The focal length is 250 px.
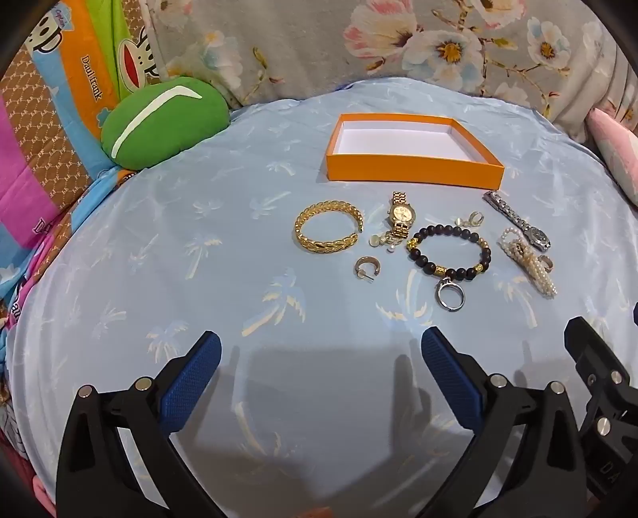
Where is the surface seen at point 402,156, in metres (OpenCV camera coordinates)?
(0.084, -0.103, 0.222)

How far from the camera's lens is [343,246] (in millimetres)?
184

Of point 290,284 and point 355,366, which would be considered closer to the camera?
point 355,366

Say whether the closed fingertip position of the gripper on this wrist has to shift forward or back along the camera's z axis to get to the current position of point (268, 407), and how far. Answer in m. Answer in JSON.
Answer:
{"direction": "back", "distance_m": 0.019}

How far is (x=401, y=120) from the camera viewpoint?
360 millimetres

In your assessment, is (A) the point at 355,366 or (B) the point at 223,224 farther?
(B) the point at 223,224

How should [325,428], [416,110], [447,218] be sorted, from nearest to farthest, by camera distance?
[325,428]
[447,218]
[416,110]

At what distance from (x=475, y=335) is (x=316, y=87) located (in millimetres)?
646

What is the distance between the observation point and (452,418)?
0.302ft

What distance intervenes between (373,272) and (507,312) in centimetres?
10.1

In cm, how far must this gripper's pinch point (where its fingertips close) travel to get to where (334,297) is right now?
3.0

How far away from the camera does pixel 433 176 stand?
0.231m

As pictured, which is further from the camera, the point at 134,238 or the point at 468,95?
the point at 468,95

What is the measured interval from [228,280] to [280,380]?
3.52 inches

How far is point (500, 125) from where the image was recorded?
0.354m

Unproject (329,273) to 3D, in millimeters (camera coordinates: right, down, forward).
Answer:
(8, 10, 171)

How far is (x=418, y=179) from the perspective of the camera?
23.7 centimetres

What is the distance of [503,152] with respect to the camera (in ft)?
0.991

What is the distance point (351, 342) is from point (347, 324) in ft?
0.038

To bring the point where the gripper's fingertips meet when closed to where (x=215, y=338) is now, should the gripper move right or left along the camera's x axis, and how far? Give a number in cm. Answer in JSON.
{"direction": "left", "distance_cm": 5.0}

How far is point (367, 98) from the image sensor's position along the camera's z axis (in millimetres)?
464

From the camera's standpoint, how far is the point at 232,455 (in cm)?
9.2

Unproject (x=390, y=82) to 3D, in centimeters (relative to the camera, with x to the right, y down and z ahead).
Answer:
(17.3, -43.1, 46.7)

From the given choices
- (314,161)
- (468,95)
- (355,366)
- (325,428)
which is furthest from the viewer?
(468,95)

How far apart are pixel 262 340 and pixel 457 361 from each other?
0.108 m

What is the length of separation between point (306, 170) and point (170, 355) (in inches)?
9.77

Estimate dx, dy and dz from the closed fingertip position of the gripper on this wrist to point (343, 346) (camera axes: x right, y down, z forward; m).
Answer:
(0.014, 0.015, 0.002)
